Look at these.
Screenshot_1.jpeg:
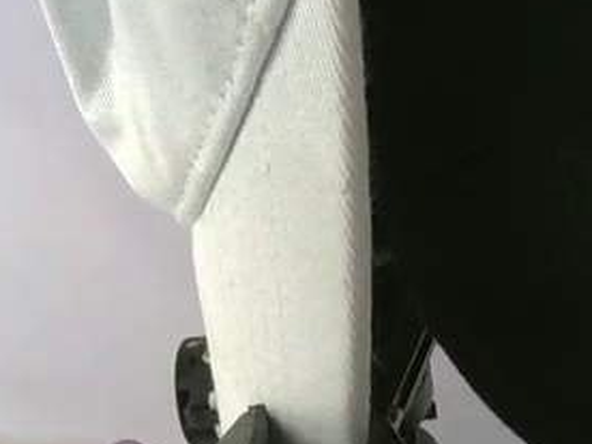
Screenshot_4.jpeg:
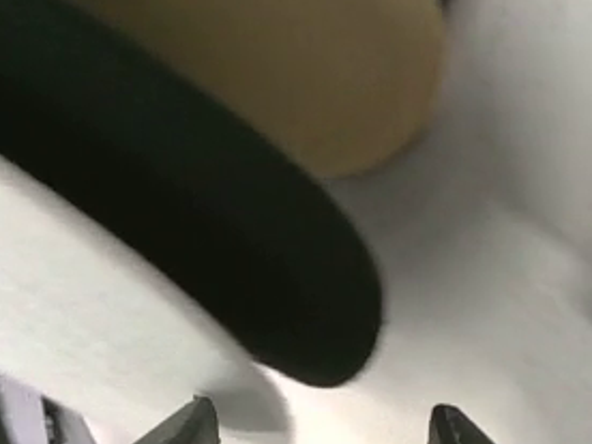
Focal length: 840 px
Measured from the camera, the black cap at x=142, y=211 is 12.2 cm away.
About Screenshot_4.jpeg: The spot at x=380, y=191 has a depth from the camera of 21.7 cm.
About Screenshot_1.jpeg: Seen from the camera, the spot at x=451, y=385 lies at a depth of 75.5 cm.
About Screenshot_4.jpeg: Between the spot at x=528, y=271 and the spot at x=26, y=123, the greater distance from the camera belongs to the spot at x=528, y=271.
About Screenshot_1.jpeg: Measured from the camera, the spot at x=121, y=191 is 66.7 cm away.
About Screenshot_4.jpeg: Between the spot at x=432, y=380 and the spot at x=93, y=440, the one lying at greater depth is the spot at x=93, y=440.
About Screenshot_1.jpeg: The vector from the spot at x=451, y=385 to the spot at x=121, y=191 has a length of 33.7 cm.
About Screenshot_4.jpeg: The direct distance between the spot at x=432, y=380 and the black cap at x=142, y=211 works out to 11.6 cm.
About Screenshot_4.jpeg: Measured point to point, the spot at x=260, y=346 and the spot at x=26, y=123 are 5.4 cm apart.
